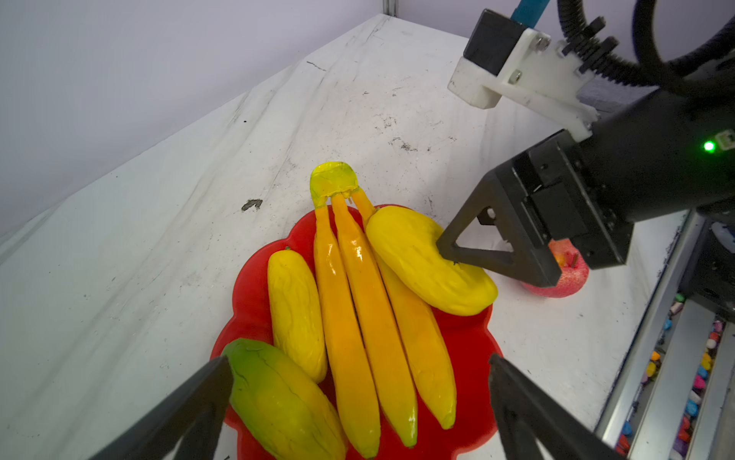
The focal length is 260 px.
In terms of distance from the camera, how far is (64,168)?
43.7 cm

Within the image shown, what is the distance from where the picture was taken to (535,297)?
27.2 centimetres

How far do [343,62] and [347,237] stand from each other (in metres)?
0.470

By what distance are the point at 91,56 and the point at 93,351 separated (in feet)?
1.335

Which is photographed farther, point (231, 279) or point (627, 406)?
point (231, 279)

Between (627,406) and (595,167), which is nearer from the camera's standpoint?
(595,167)

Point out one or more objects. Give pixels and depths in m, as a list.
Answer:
- green-yellow fruit (278,398): 0.186 m

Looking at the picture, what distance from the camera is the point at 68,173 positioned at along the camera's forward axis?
445 mm

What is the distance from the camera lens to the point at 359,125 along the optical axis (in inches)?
17.85

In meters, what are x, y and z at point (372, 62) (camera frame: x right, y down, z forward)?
(0.024, -0.334, 0.563)

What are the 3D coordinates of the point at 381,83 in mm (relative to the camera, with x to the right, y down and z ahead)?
(40, -267, 516)

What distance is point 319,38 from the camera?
63.9cm

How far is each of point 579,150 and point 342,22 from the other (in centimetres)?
71.1

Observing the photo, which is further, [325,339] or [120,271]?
[120,271]

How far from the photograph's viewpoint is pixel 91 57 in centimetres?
39.7

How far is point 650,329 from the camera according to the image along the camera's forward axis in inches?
9.72

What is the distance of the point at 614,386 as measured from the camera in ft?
0.751

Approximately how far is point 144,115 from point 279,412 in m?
0.552
